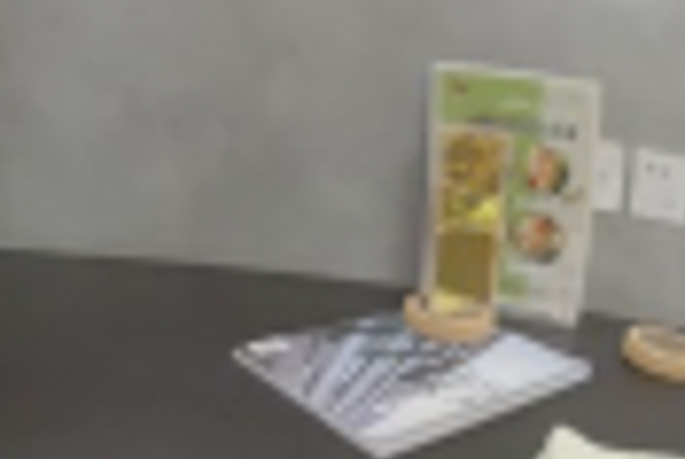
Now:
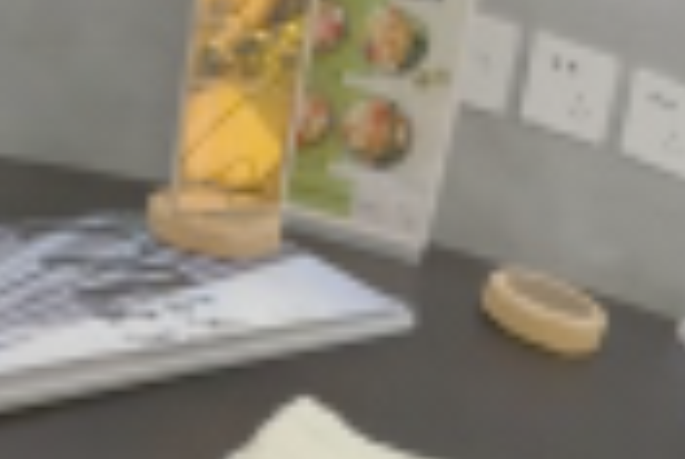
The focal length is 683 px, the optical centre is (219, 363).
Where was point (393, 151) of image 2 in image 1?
[552, 251]
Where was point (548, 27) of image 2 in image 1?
[644, 143]
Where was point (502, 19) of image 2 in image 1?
[613, 143]
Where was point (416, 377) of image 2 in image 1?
[601, 407]
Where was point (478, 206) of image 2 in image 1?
[608, 280]
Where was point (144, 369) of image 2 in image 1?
[464, 420]
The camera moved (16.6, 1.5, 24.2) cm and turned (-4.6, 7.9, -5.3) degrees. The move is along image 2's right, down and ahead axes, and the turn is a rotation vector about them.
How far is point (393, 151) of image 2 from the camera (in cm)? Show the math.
Same point in image 1: (552, 251)
Lens distortion: too large to triangulate
Depth by eye ≈ 56.3 cm
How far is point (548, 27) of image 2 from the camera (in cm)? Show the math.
Same point in image 1: (644, 143)
Lens distortion: too large to triangulate
Depth by eye ≈ 52.2 cm
